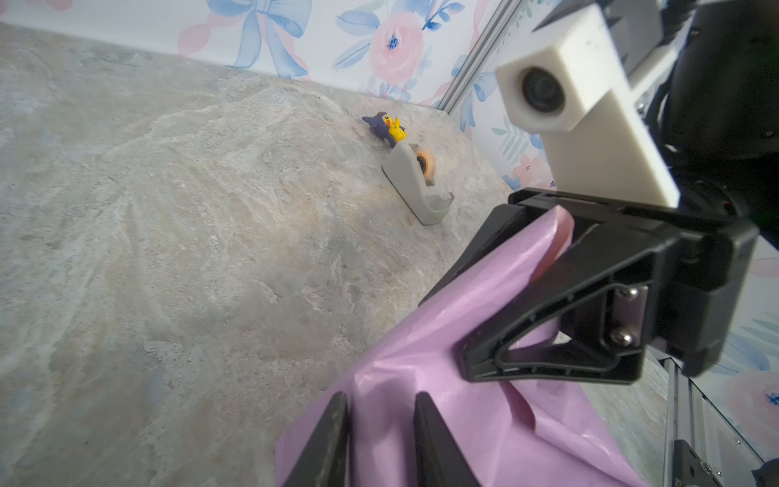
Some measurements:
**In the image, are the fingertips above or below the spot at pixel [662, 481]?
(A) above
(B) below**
(A)

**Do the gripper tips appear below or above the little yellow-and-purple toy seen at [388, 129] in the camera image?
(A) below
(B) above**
(A)

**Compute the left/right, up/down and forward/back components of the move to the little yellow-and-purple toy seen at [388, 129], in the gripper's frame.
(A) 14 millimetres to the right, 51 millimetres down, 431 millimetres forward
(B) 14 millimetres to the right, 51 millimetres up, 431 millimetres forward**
(B)

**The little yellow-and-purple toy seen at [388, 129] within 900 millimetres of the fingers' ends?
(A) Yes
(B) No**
(A)

